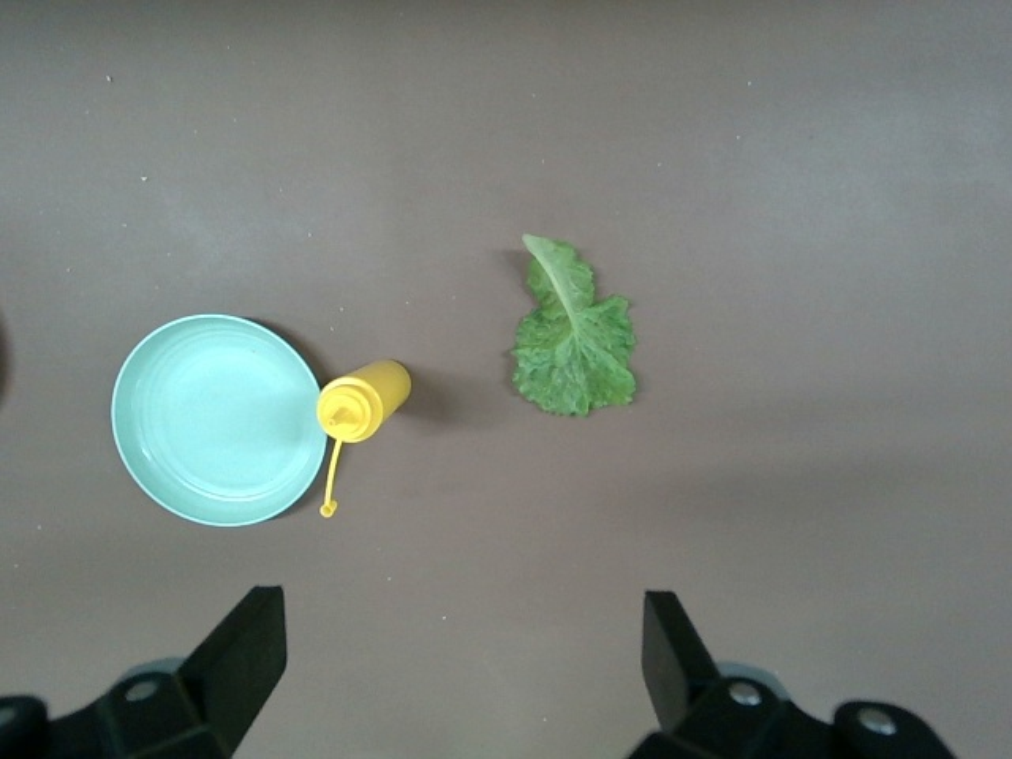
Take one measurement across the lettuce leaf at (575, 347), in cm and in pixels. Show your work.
True span ≈ 14.0 cm
Edge pixels: (571, 414), (582, 259)
Apparent span = √((582 - 571)² + (414 - 259)²) = 155 px
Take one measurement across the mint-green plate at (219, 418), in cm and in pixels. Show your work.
True span ≈ 19.7 cm
Edge pixels: (219, 315), (219, 525)
Apparent span = 525 - 315 = 210 px
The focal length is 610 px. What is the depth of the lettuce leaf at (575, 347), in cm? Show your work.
Distance from the camera = focal length × true span / apparent span = 610 × 14.0 / 155 = 55.1 cm
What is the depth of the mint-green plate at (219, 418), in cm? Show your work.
Distance from the camera = focal length × true span / apparent span = 610 × 19.7 / 210 = 57.2 cm
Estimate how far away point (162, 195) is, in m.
0.549
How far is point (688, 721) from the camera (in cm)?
10.0
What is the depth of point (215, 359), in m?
0.565
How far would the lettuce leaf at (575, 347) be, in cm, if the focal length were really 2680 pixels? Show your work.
Distance from the camera = focal length × true span / apparent span = 2680 × 14.0 / 155 = 242.1 cm
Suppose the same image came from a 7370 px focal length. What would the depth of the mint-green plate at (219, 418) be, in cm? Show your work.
Distance from the camera = focal length × true span / apparent span = 7370 × 19.7 / 210 = 691.4 cm
